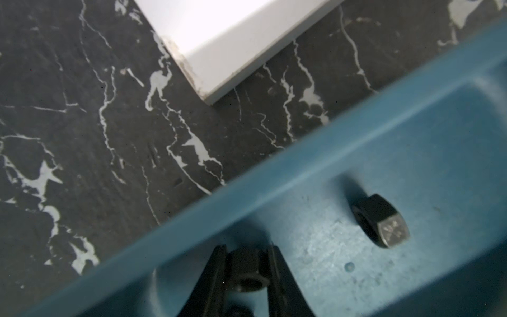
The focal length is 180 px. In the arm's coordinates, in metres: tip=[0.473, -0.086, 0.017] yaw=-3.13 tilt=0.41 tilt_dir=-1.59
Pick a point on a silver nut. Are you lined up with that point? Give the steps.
Silver nut: pixel (383, 223)
Spot straight below the gripper: (248, 254)
Offset right in the image ≈ 0.058 m
Offset up in the image ≈ 0.022 m
Image right, in the arm's axes = (cos(yaw), sin(yaw)) = (cos(-3.13), sin(-3.13)) = (-1.000, -0.012)
Image up, in the arm's axes = (-sin(yaw), cos(yaw)) = (0.012, -1.000)
Move = offset right × image right + offset up × image up = 0.058 × (-1.000, -0.012) + 0.022 × (0.012, -1.000) = (-0.058, -0.023) m
Goal = tip + move = (0.473, -0.086) + (-0.058, -0.023) = (0.415, -0.109) m
Length of the move = √((-0.058)² + (-0.023)²) = 0.062 m
Lined up (within 0.02 m)? 0.062 ≥ 0.02, so no
